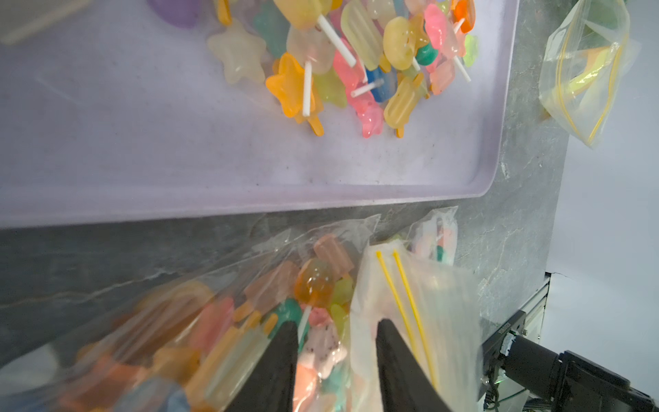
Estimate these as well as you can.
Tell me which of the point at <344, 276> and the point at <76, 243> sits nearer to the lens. The point at <76, 243> is in front.
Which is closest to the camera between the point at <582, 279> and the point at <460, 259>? The point at <460, 259> is closest.
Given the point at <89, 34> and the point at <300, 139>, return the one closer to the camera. The closer one is the point at <89, 34>.
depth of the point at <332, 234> Close to 12.8cm.
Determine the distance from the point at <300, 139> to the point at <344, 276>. Somewhere around 7.3cm.
